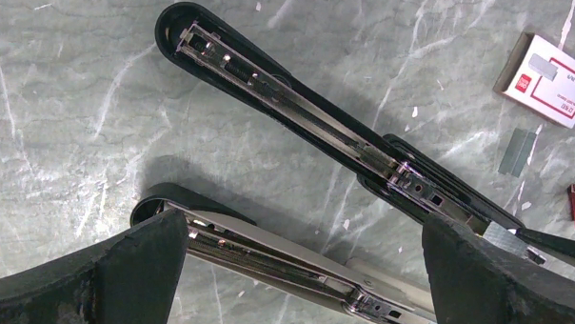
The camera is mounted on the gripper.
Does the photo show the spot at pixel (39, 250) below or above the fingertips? below
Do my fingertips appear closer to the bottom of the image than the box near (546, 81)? yes
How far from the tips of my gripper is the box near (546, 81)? 199 millimeters
